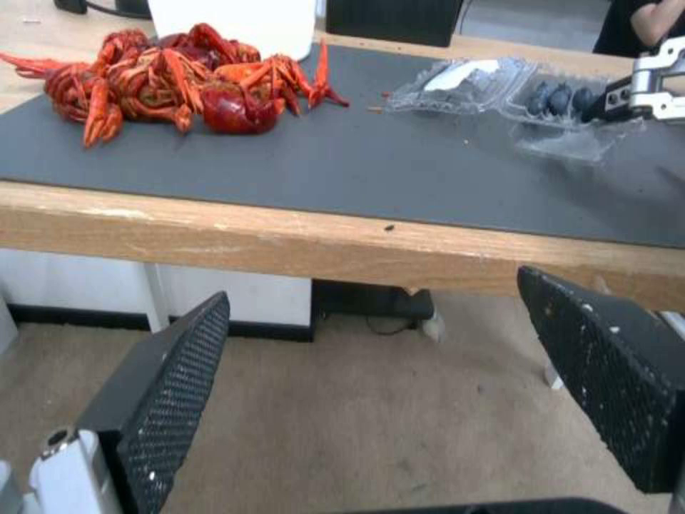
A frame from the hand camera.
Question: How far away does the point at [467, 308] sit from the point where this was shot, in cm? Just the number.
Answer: 134.9

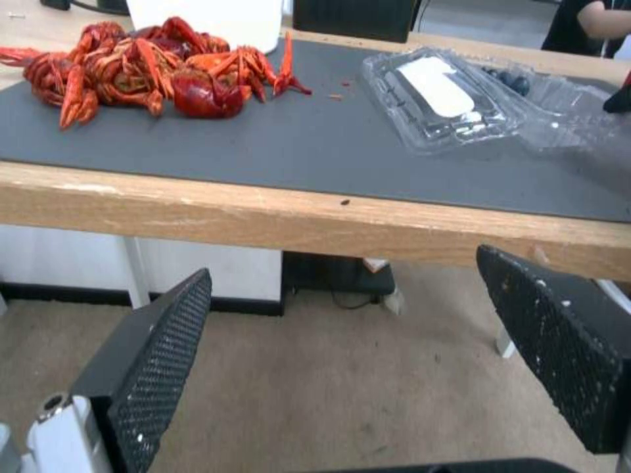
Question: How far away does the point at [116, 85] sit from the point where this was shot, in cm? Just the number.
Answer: 25.1

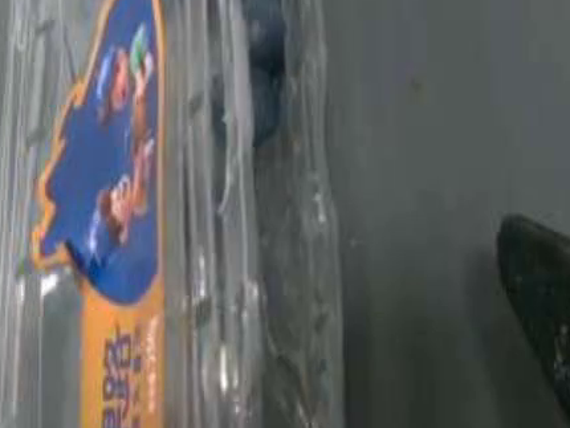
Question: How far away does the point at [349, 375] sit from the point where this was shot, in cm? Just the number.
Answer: 15.8

